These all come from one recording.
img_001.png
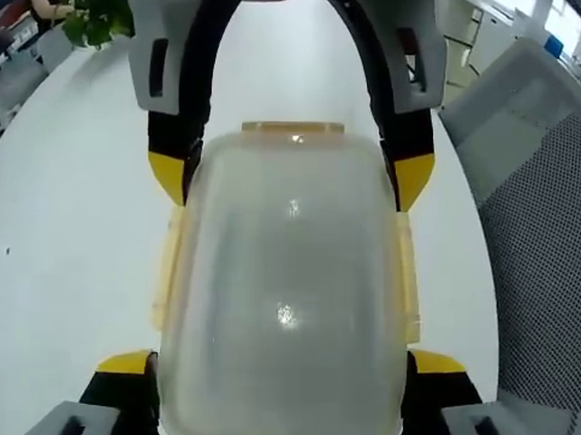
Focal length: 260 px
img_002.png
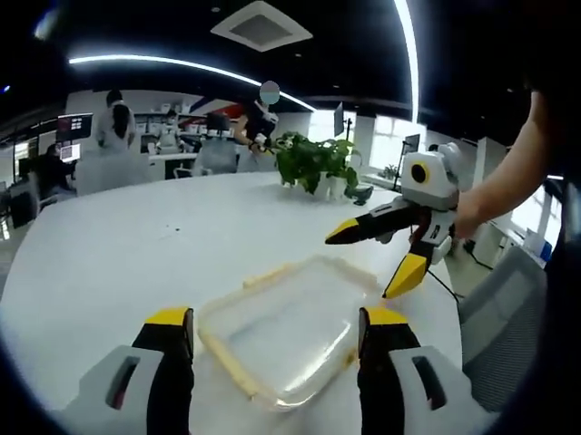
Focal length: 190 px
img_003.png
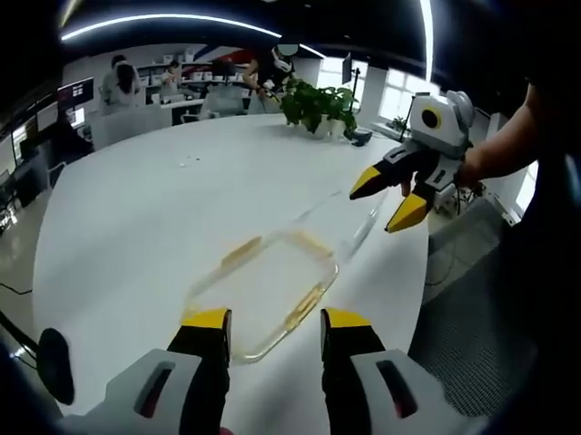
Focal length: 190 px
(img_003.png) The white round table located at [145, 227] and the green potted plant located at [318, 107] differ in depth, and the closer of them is the white round table.
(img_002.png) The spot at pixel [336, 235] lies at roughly 245 mm from the camera.
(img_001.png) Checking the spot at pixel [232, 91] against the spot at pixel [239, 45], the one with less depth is the spot at pixel [232, 91].
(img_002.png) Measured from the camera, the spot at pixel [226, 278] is 271 mm away.
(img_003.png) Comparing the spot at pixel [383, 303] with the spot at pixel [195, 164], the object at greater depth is the spot at pixel [195, 164].
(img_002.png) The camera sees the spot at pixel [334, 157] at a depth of 708 mm.
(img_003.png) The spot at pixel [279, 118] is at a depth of 1151 mm.
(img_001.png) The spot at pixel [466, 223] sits 189 mm from the camera.
